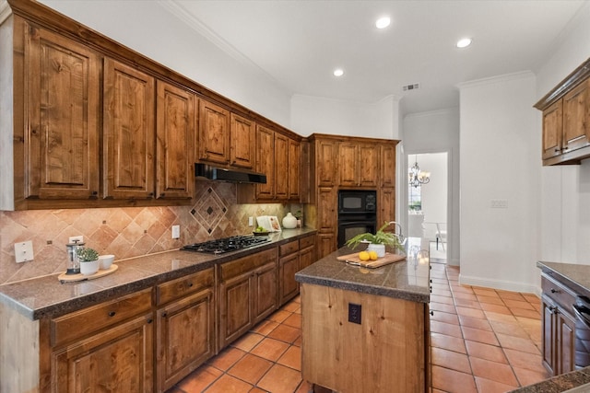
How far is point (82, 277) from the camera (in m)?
1.630
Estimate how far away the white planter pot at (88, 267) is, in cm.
164.4
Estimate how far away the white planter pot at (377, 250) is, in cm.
215.6
